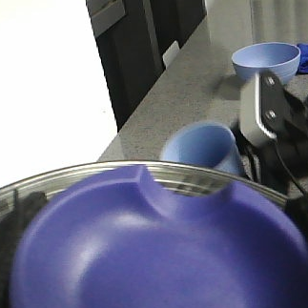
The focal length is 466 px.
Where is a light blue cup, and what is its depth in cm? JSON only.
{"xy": [198, 147], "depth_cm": 53.6}
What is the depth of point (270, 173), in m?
0.449
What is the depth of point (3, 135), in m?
0.611
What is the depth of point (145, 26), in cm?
176.3
